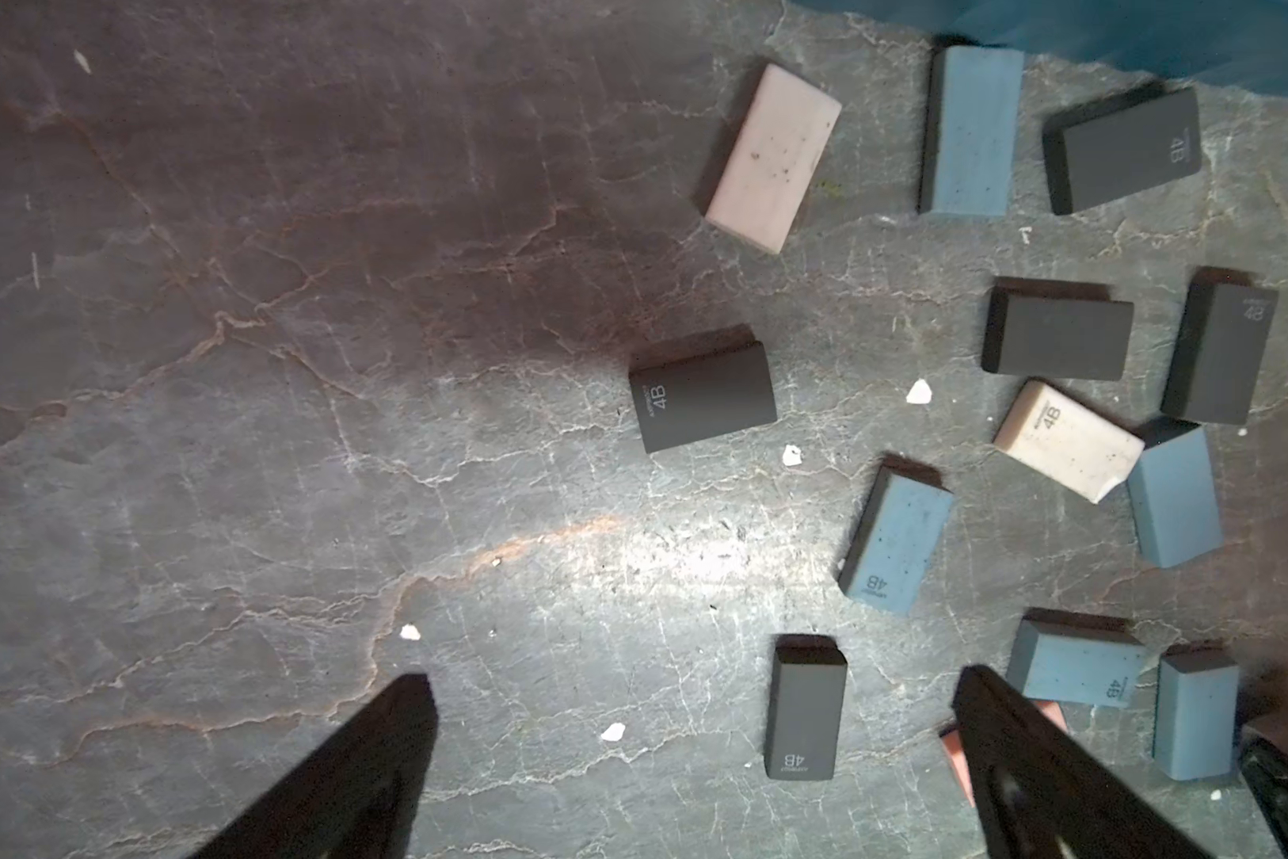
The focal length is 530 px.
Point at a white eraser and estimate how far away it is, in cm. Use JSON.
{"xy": [791, 115], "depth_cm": 15.6}
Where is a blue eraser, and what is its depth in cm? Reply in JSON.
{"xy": [977, 75], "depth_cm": 15.9}
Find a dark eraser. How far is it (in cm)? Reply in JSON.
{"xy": [707, 395], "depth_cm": 16.9}
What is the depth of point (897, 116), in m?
0.17
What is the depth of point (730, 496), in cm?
18.5
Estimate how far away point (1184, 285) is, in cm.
18.6
